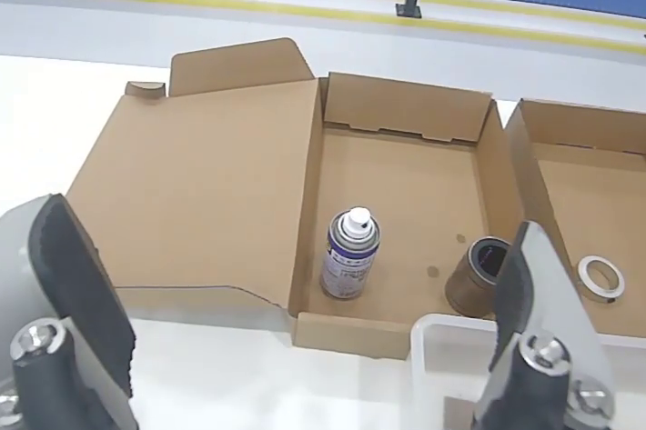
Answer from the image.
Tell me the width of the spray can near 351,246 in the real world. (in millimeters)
about 40 mm

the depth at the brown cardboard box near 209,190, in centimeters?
about 44.9 cm

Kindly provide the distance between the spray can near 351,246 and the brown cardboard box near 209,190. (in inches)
about 6.7 in

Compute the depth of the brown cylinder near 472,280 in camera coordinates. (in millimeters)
about 385 mm

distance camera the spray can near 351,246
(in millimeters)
about 355 mm

